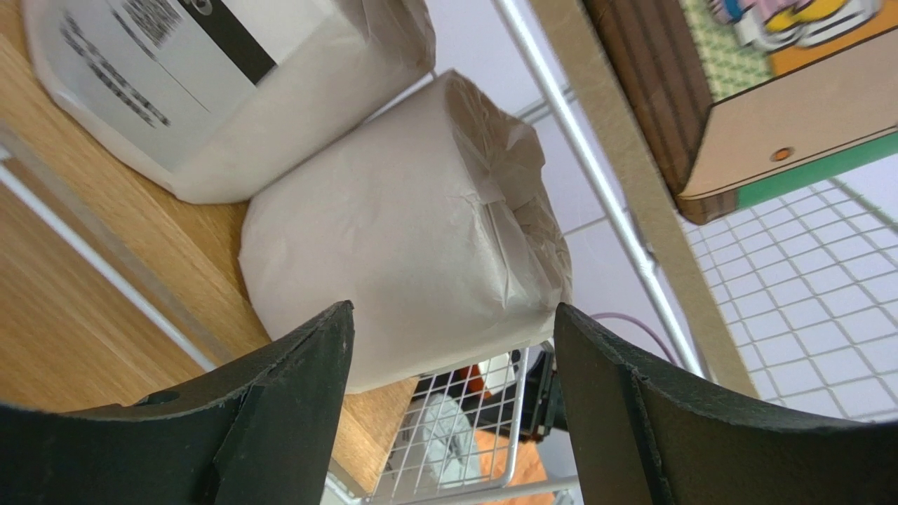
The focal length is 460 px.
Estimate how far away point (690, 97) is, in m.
0.12
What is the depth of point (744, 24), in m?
0.11
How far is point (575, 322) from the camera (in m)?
0.12
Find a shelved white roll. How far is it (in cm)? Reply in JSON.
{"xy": [213, 86], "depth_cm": 13.7}
